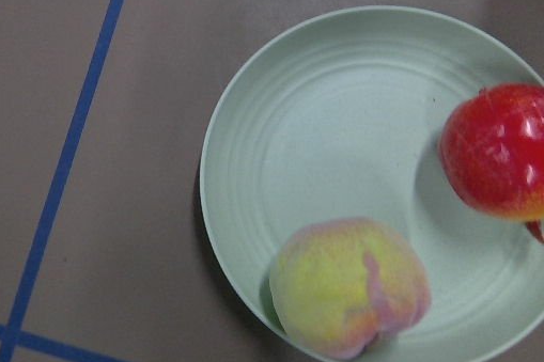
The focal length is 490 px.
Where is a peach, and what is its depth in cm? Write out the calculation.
Location: (347, 280)
Edge pixels: (279, 319), (411, 248)
Apparent size = √((411 - 279)² + (319 - 248)²) = 150 px
True size ≈ 8.2 cm
Depth = focal length · true size / apparent size = 490 · 8.2 / 150 = 26.8 cm
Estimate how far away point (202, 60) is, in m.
0.357
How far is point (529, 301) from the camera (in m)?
0.289
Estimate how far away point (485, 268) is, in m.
0.306
